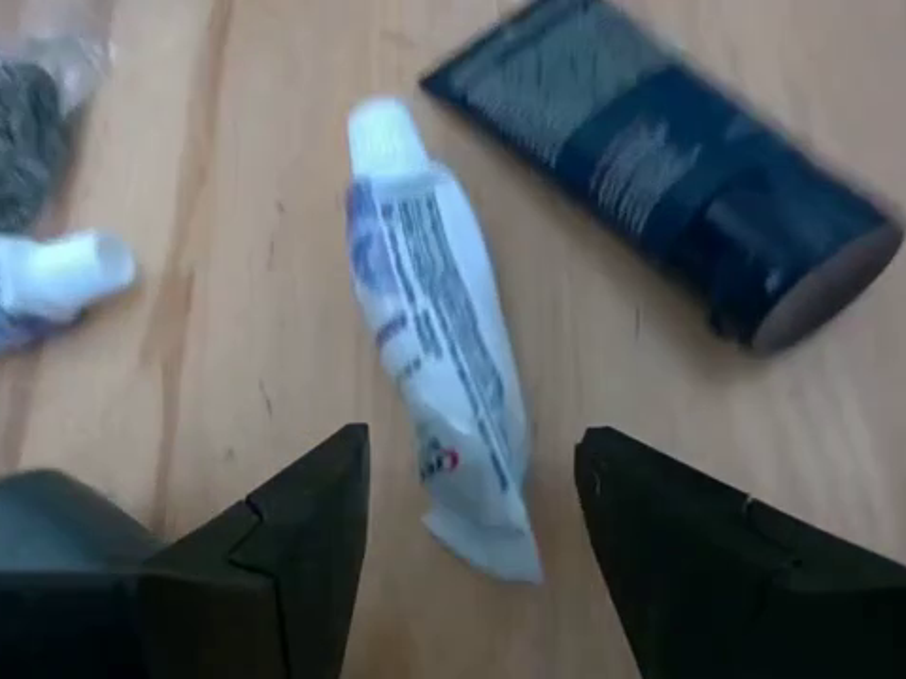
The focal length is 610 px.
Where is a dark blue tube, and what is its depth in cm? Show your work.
Position in the image: (665, 161)
Opposite edges: (609, 227), (722, 91)
Apparent size = sqrt((722 - 609)^2 + (227 - 91)^2) = 177 px
Real size: about 2.9 cm
Depth = focal length * real size / apparent size = 610 * 2.9 / 177 = 10.0 cm
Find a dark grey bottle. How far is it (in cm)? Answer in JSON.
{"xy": [29, 523], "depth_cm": 10.5}
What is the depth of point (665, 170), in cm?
9.9
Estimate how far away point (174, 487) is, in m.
0.14
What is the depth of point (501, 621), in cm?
10.7
